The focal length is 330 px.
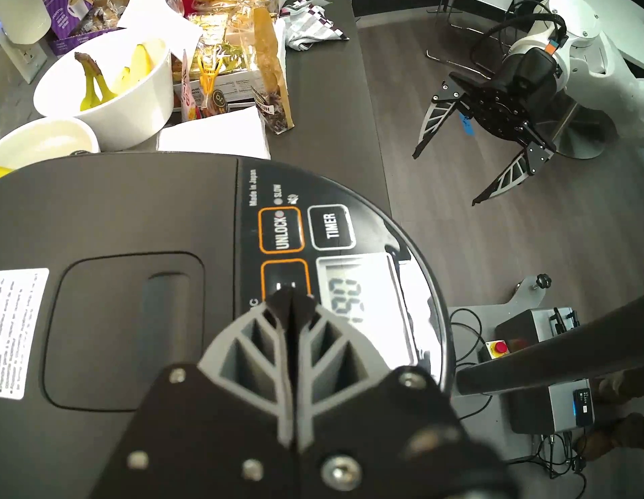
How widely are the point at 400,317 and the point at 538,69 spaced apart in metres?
0.321

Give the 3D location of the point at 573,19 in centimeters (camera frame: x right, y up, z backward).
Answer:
(30.5, 26.7, -31.6)

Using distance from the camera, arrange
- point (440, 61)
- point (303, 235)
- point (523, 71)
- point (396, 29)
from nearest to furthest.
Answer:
point (303, 235)
point (523, 71)
point (440, 61)
point (396, 29)

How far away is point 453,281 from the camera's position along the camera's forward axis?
4.501 feet

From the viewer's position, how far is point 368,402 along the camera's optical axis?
72 mm

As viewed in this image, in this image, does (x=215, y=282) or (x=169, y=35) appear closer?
(x=215, y=282)

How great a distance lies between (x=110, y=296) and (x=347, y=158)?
510mm

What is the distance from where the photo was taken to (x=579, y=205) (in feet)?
5.121

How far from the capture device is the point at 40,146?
1.191ft

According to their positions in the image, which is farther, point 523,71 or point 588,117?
point 588,117

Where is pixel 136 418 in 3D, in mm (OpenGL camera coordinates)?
(-39, -37, -64)

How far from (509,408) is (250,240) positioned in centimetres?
127.1

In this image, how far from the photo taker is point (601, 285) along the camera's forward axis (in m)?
1.378

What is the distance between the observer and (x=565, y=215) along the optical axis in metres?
1.533

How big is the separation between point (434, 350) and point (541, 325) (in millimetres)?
1061

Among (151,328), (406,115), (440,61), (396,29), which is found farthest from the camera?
(396,29)

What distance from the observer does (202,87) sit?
53.3cm

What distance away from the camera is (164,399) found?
0.070m

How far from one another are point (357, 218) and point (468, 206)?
155.9 cm

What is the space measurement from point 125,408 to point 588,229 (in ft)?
6.465

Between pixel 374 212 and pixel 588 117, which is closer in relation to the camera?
pixel 374 212

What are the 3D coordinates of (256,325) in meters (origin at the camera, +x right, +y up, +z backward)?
(-0.019, -0.023, -0.098)

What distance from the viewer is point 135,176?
0.146m
